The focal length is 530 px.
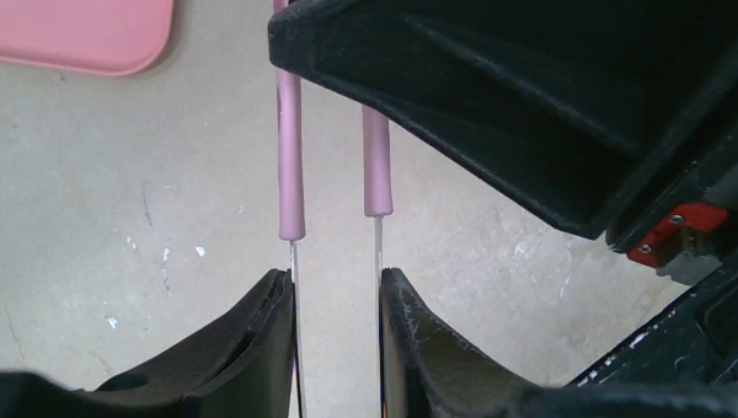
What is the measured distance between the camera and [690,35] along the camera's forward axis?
0.079 m

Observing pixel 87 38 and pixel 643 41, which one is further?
pixel 87 38

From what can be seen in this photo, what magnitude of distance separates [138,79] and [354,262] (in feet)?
0.598

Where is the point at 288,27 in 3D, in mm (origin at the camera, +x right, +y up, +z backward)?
(-16, 36, -104)

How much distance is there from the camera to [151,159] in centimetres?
33.4

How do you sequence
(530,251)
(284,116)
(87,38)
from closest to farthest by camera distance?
(284,116) → (87,38) → (530,251)

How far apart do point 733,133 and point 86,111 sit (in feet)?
1.128

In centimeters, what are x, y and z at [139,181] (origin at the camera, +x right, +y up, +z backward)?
(-14.6, 1.8, -33.4)

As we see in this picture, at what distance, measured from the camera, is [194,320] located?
0.345 meters

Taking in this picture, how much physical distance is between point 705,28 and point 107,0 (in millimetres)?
340

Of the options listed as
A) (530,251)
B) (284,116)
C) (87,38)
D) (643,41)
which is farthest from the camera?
(530,251)

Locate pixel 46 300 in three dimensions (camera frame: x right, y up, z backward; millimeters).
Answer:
(-203, -57, -331)

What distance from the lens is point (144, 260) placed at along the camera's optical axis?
13.29 inches

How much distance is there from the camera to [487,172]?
4.18 inches

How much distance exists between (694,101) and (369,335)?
0.309 m

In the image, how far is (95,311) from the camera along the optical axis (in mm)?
335

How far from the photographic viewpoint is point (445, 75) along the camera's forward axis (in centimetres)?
10.1

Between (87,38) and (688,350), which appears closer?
(87,38)

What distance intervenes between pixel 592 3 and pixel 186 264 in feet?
1.017

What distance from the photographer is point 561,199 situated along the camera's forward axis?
0.103m

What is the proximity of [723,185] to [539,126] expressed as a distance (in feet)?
0.108

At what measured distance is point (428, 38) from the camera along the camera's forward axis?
9.4cm
